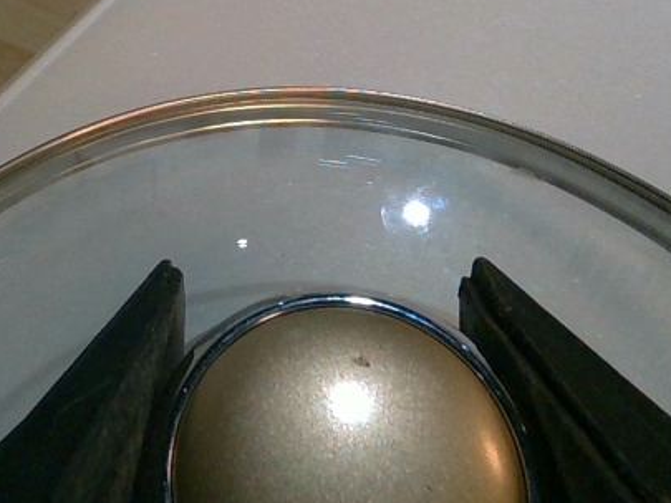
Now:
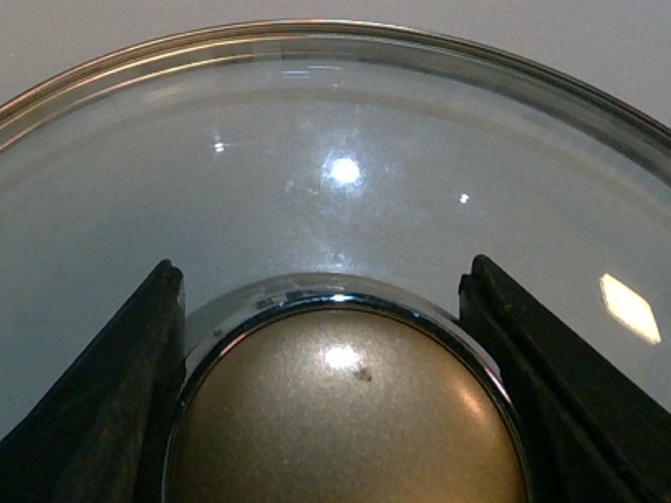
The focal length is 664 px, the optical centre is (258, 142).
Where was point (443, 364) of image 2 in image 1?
moved
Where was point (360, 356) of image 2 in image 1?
moved
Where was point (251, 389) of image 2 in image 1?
moved
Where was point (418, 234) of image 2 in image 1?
hidden
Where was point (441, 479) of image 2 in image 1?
moved
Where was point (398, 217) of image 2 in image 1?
hidden
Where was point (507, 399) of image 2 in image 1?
on the gripper
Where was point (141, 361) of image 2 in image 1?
on the gripper
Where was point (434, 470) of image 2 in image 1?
moved
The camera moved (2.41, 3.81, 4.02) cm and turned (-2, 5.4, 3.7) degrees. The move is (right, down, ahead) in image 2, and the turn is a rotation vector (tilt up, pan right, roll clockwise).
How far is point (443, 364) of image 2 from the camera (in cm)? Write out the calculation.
Same point in image 1: it moved, so can't triangulate
Estimated depth ≈ 7.8 cm
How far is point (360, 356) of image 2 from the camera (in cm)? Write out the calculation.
Same point in image 1: it moved, so can't triangulate
Estimated depth ≈ 7.8 cm
